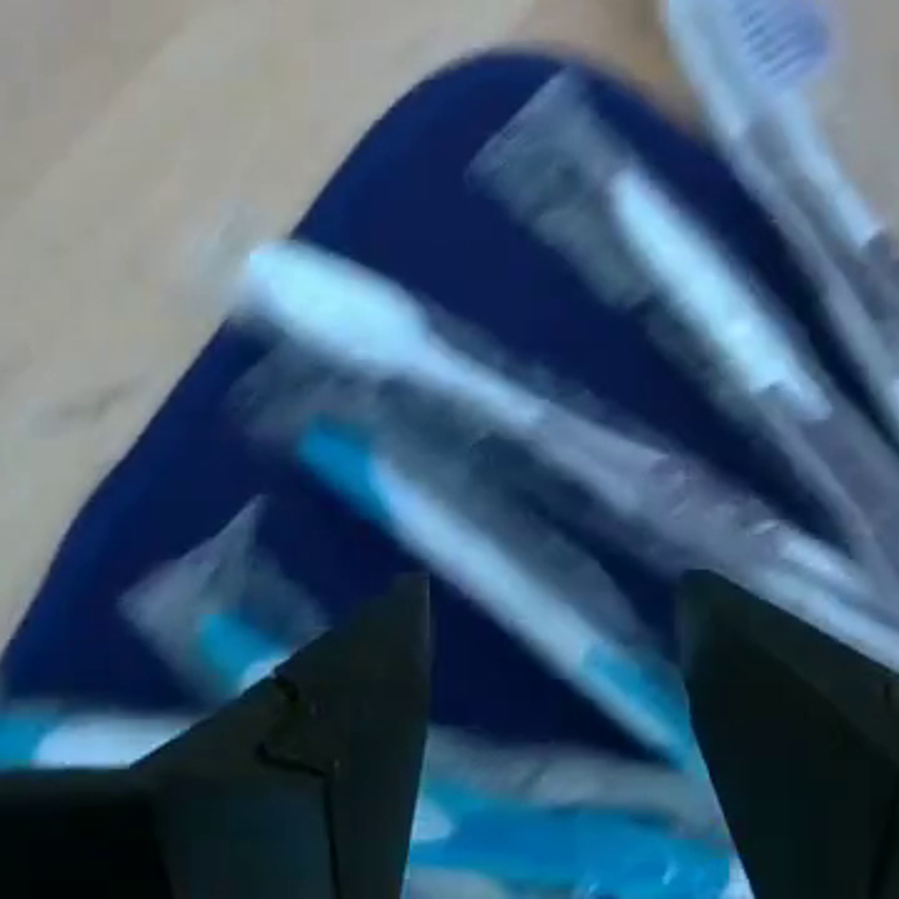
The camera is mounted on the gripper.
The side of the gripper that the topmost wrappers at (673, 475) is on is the right.
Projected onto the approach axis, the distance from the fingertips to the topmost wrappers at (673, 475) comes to 4 cm.
